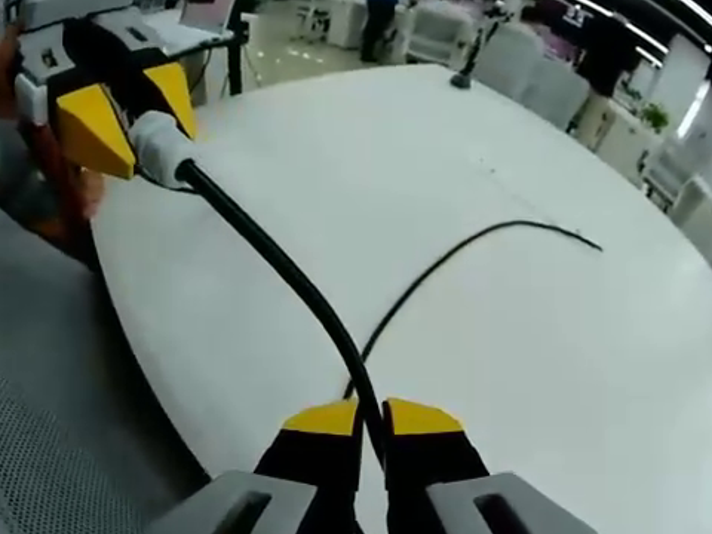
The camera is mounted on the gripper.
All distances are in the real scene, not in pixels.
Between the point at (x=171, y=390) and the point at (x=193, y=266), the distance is 14 cm.
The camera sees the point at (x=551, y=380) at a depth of 28 cm.
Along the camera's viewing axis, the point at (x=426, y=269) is 36 cm out.
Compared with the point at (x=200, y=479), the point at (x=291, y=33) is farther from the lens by 344 cm.
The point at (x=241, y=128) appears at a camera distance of 49 cm.
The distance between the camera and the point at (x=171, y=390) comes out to 23 cm.
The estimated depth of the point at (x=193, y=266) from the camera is 31 cm.
